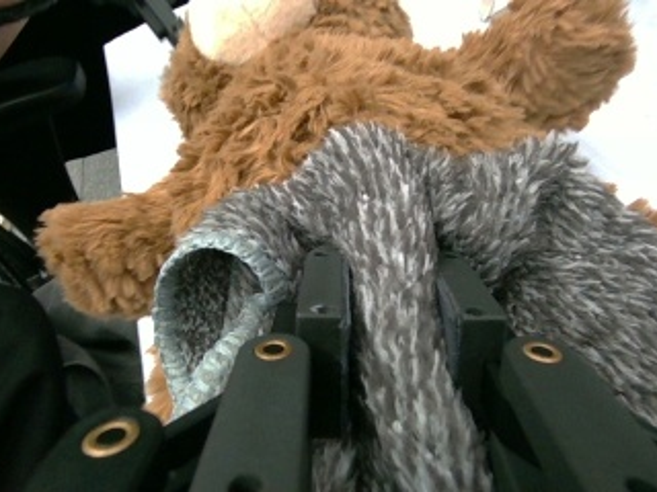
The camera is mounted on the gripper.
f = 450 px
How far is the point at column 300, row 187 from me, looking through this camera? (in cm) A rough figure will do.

12

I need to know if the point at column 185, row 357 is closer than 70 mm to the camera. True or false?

false

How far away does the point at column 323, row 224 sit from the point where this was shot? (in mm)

108

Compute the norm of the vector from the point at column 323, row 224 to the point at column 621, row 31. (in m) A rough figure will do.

0.16

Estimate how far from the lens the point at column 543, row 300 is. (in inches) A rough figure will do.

4

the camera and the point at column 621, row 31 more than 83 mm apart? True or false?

true

